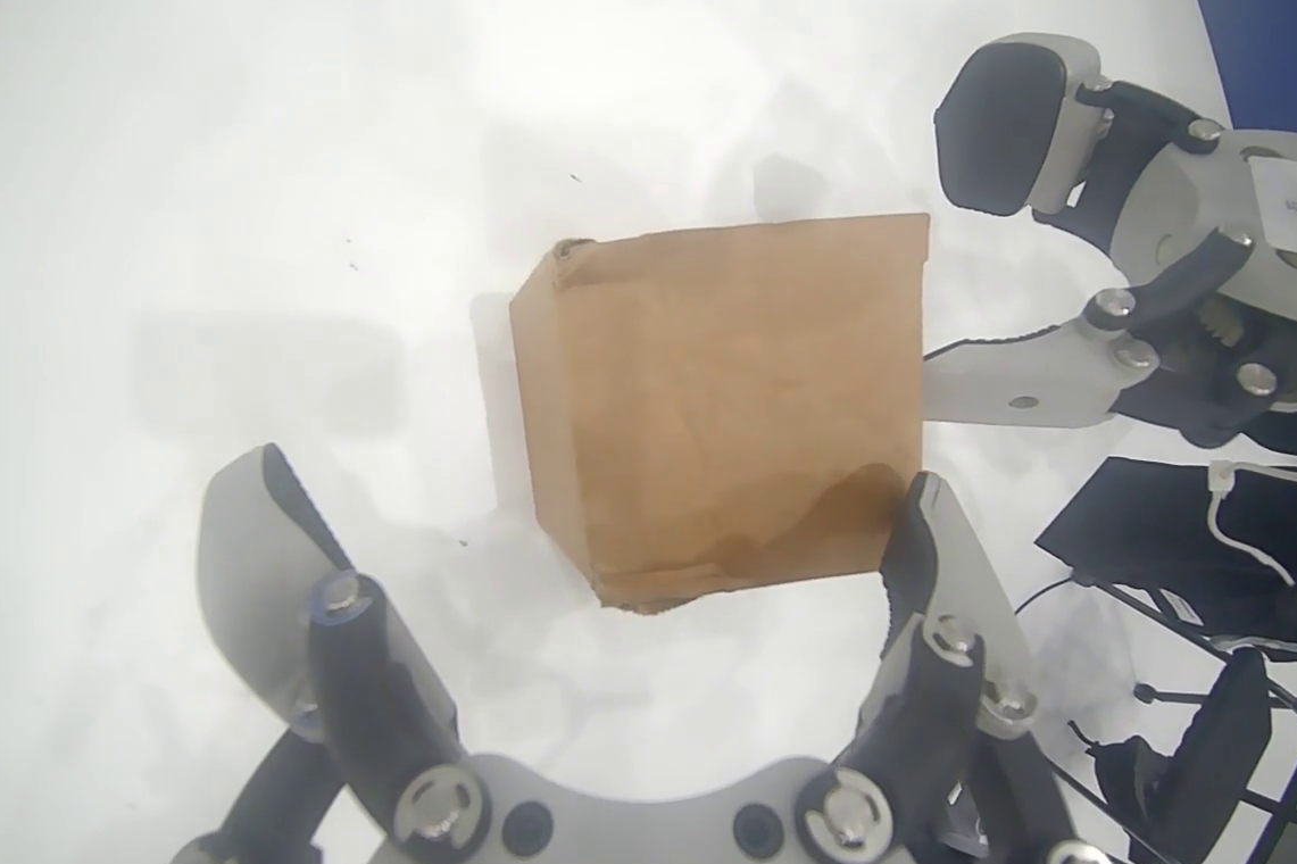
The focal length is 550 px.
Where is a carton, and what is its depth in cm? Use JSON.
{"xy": [714, 413], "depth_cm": 11.4}
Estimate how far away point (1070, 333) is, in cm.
12.1
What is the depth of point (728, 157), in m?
0.205
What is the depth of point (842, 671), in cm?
25.4
